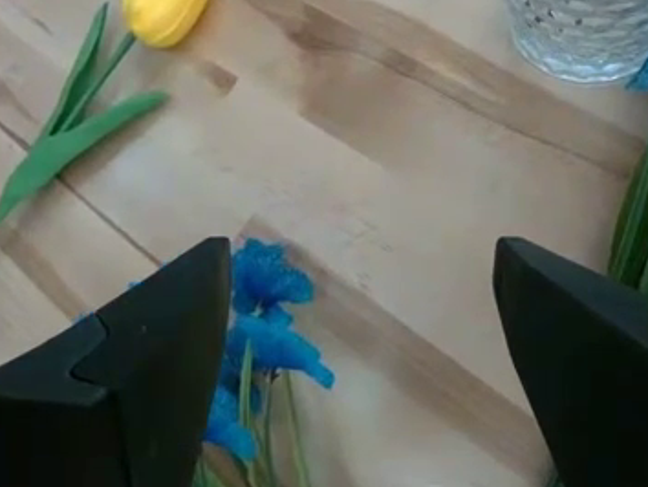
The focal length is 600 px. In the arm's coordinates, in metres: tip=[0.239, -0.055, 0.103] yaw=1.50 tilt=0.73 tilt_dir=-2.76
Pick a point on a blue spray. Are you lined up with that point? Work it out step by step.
Blue spray: at (260, 328)
Where the gripper would land if lowered straight down: (469, 304)
Gap right in the image ≈ -0.061 m
Gap up in the image ≈ -0.008 m
Image right, in the arm's axes = (cos(yaw), sin(yaw)) = (cos(1.50), sin(1.50)) = (0.071, 0.997)
Image up, in the arm's axes = (-sin(yaw), cos(yaw)) = (-0.997, 0.071)
Move = gap right * image right + gap up * image up = -0.061 * (0.071, 0.997) + (-0.008) * (-0.997, 0.071) = (0.004, -0.061) m
Target = tip + move = (0.239, -0.055) + (0.004, -0.061) = (0.243, -0.116) m
Distance to move = sqrt(0.004^2 + (-0.061)^2) = 0.061 m
Lined up (within 0.02 m)? 0.061 >= 0.02, so no
